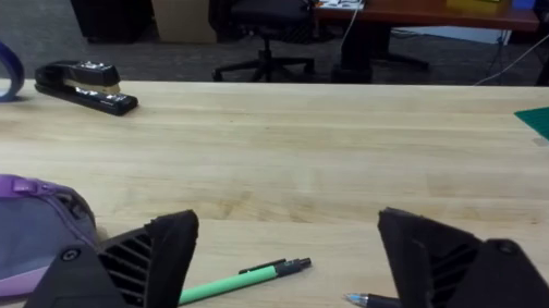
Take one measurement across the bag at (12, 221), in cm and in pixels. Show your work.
Real size ≈ 10.0 cm
Endpoints: (11, 176), (16, 295)
Size in pixels = √((16 − 11)² + (295 − 176)²) = 119 px
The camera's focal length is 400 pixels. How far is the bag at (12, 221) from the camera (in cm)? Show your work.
Distance = focal length × real size ÷ size in pixels = 400 × 10.0 ÷ 119 = 33.6 cm
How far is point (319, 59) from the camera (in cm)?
290.9
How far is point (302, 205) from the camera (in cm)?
42.0
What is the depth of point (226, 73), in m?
2.740
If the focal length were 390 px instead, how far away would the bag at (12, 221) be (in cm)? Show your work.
Distance = focal length × real size ÷ size in pixels = 390 × 10.0 ÷ 119 = 32.8 cm
